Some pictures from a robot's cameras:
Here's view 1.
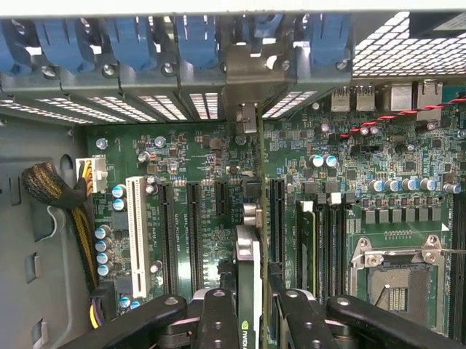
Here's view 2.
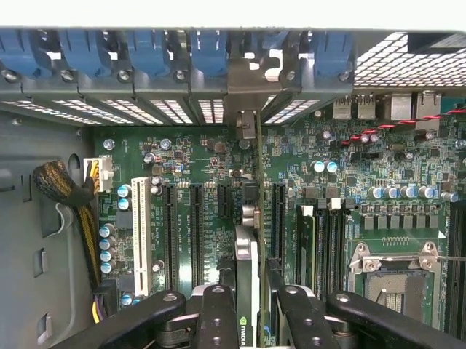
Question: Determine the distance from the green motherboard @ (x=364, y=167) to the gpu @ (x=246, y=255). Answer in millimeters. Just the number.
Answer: 129

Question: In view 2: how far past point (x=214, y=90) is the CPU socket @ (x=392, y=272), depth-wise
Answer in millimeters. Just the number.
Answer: 120

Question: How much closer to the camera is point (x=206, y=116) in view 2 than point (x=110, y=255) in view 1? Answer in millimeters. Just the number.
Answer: 40

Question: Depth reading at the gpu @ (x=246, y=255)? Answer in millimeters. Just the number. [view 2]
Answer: 148

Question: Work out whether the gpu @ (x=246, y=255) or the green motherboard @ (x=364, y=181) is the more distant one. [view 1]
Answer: green motherboard

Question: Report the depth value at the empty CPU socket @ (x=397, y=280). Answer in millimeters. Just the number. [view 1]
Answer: 223

